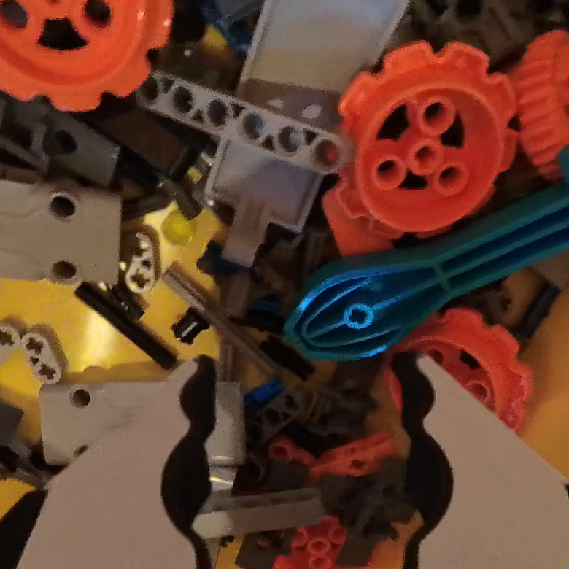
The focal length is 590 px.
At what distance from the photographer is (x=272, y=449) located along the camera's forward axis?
169 millimetres

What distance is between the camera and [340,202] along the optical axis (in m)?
0.14

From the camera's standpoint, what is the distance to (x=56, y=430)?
162mm

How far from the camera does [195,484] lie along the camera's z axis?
3.92 inches

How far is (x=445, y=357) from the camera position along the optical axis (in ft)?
0.49
